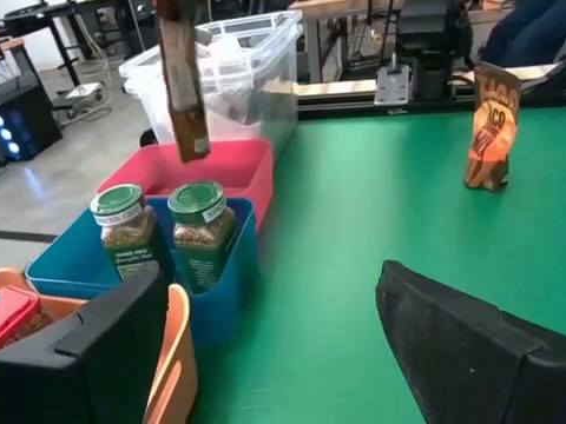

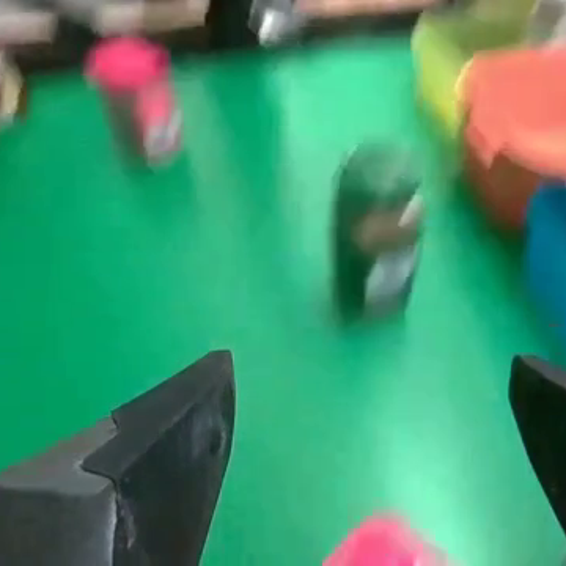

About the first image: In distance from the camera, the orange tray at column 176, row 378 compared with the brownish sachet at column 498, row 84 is closer.
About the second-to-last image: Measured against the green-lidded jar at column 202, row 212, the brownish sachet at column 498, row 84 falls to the right in the image.
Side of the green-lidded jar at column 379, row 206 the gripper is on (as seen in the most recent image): left
